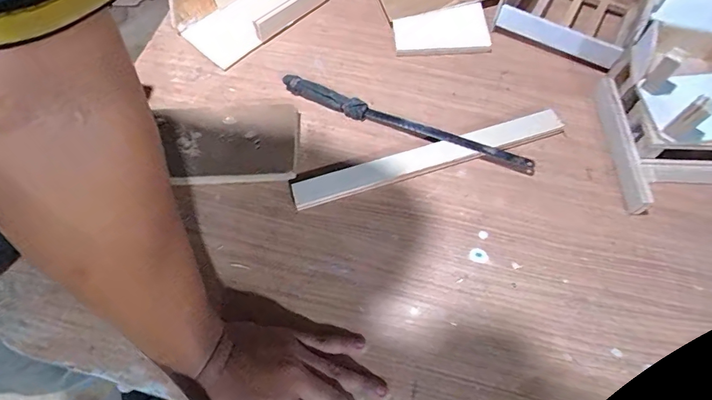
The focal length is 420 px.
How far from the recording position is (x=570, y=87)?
0.52 m

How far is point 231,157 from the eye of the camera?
0.47 metres

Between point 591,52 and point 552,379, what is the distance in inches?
15.26

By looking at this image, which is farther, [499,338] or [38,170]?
[499,338]

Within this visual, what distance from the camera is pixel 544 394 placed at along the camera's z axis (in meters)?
0.37

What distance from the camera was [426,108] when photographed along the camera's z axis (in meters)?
0.52

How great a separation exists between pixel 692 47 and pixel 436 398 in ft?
1.53

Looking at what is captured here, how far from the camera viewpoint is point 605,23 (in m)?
0.60

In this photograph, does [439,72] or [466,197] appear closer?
[466,197]

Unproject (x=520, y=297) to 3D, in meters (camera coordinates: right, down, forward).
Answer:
(0.161, 0.096, 0.410)

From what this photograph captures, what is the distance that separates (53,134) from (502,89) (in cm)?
48.1

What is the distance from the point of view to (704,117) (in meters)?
0.39

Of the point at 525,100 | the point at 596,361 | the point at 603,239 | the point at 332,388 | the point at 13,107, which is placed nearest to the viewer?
the point at 13,107

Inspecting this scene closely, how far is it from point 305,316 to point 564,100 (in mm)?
397

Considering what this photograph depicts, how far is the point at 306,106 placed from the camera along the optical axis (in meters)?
0.51

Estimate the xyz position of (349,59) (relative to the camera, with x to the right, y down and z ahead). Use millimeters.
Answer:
(-8, -183, 545)

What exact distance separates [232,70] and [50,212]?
0.38 meters

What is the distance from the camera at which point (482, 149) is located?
1.541 feet

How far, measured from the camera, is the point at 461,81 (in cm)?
53.4

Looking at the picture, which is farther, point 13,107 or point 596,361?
point 596,361

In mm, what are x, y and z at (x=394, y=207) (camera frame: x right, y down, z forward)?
(41, 8, 451)

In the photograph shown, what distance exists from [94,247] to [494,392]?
0.34 metres

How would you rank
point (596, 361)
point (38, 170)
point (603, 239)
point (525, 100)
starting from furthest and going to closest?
point (525, 100)
point (603, 239)
point (596, 361)
point (38, 170)
